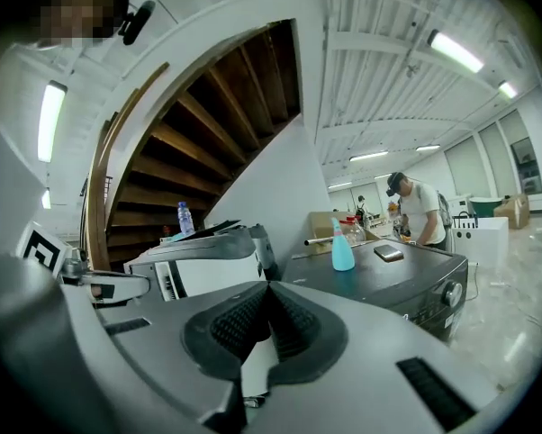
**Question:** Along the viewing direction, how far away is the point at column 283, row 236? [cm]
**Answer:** Looks like 172.1 cm.

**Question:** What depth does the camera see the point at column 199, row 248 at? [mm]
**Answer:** 492 mm or so.

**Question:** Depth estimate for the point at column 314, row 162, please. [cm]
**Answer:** Looks like 170.9 cm.

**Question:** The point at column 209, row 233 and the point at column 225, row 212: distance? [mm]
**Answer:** ~1221 mm

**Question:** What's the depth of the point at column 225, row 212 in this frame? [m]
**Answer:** Roughly 1.799 m.

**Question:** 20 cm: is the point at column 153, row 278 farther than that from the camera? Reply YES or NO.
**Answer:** YES.

